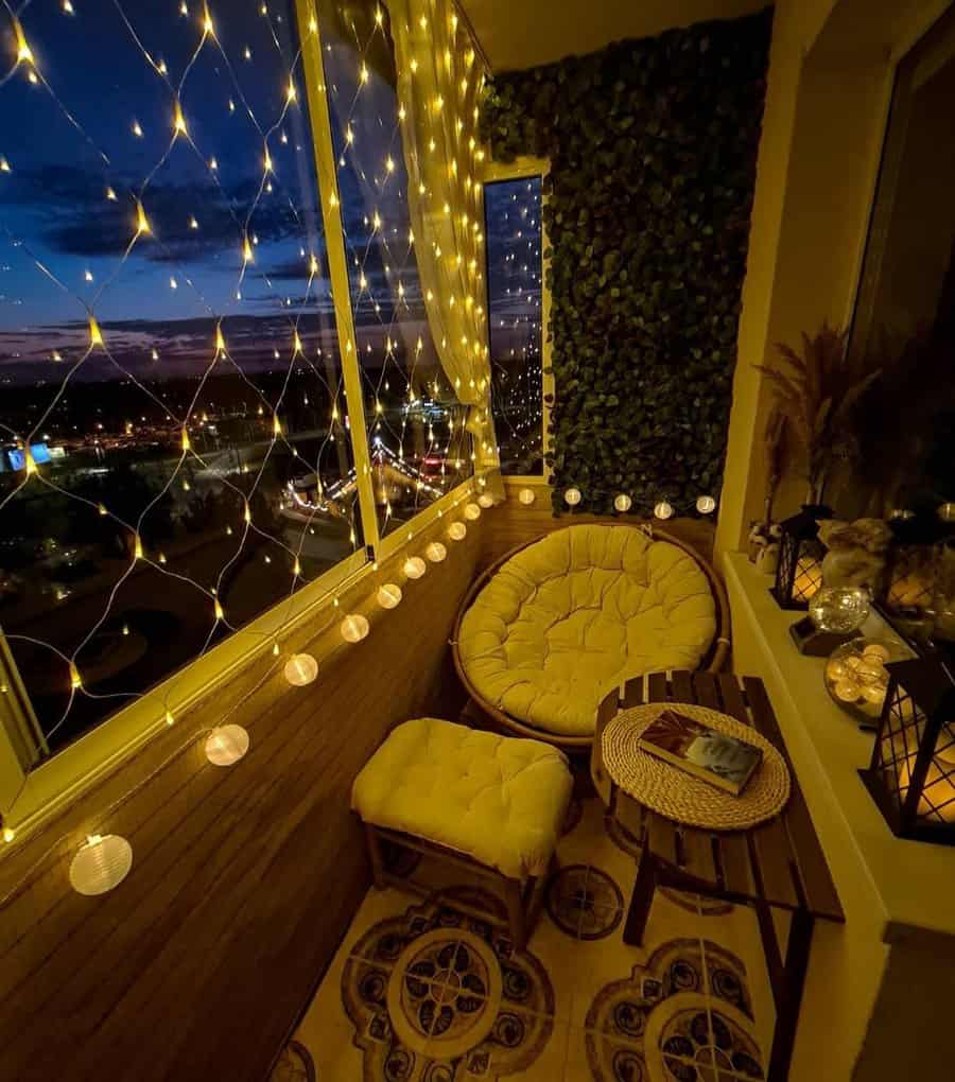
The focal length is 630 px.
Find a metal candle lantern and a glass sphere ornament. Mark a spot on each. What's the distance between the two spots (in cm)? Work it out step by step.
Metal candle lantern: at (800, 558), depth ≈ 147.4 cm
Glass sphere ornament: at (861, 677), depth ≈ 114.4 cm
Difference across the image ≈ 21.4 cm
Depth difference = 147.4 - 114.4 = 33.0 cm
Total distance = √(difference across the image² + depth difference²) = √(21.4² + 33.0²) = 39.3 cm
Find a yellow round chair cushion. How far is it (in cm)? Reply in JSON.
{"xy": [584, 624], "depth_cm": 215.1}
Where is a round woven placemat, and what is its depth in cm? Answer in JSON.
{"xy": [683, 785], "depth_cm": 116.1}
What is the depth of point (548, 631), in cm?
214.7
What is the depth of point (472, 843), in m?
1.315
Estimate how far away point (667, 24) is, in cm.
181.1
